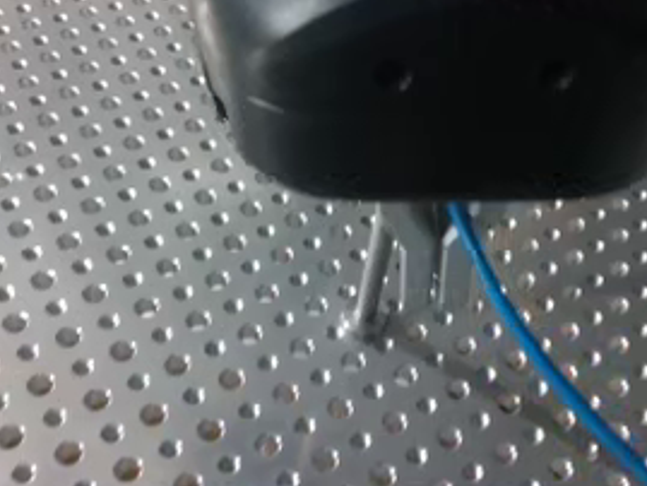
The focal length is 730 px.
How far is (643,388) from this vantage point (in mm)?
273

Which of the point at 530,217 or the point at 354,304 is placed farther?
the point at 530,217

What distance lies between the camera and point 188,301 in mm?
283

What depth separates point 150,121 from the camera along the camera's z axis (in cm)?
34.3

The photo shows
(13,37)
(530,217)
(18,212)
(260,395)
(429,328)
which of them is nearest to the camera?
(260,395)

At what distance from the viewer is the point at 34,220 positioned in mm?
302

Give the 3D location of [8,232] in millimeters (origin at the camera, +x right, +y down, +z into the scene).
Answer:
(-123, -4, 297)

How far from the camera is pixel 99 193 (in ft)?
1.03

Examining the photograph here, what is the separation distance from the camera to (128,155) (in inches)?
12.93

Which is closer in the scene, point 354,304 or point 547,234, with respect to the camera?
point 354,304

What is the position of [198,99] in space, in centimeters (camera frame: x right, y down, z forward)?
(-5.9, -6.8, 35.5)

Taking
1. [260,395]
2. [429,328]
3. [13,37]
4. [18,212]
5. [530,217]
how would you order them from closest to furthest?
1. [260,395]
2. [429,328]
3. [18,212]
4. [530,217]
5. [13,37]

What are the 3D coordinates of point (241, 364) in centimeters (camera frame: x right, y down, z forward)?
(-3.0, 4.4, 26.7)

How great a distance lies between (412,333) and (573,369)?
2.50 inches

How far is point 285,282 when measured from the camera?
0.957 feet

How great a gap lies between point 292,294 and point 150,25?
0.18 m

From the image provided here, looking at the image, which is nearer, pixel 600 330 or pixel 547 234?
pixel 600 330

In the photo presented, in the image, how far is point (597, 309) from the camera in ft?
0.97

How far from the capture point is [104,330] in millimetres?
272

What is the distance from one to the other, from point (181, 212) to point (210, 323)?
0.06 meters

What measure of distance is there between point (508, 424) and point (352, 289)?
0.08 metres

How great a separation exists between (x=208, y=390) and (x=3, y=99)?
0.579 feet

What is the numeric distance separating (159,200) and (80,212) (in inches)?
1.23
